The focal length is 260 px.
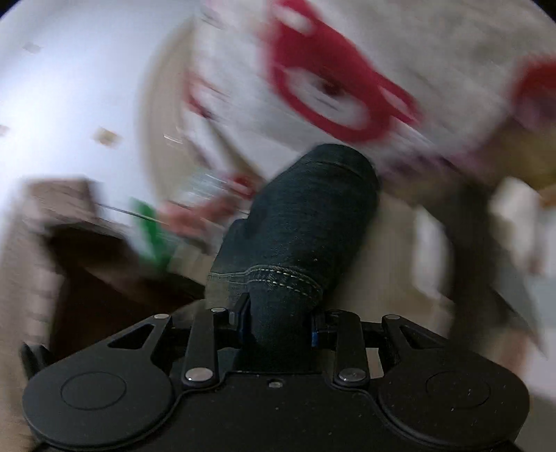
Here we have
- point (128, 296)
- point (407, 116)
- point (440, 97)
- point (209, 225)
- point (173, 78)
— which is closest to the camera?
point (440, 97)

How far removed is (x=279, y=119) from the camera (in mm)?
368

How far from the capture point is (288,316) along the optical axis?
11.7 cm

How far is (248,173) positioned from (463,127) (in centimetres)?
42.1

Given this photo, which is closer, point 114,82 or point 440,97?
point 440,97

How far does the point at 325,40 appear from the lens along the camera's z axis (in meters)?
0.21

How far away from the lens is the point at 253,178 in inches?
21.05

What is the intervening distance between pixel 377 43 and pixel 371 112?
93mm

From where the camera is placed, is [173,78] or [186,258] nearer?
[186,258]

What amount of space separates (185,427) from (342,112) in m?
0.34

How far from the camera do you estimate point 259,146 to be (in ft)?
1.50

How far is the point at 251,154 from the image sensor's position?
1.583ft

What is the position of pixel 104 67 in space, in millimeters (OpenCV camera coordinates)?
(-874, -875, 867)

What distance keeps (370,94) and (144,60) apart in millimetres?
1201

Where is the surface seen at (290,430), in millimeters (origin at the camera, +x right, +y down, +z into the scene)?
(3, 37, 41)

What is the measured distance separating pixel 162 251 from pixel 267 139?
1.420 feet

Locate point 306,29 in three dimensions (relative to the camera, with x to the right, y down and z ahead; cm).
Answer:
(3.1, -22.5, 20.7)

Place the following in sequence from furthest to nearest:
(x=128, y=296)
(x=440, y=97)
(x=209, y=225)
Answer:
1. (x=209, y=225)
2. (x=128, y=296)
3. (x=440, y=97)

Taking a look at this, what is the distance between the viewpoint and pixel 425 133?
225 mm

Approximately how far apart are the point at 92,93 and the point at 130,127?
0.36 m

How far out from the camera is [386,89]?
214mm

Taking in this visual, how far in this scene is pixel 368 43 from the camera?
181 millimetres

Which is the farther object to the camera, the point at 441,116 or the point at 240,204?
the point at 240,204
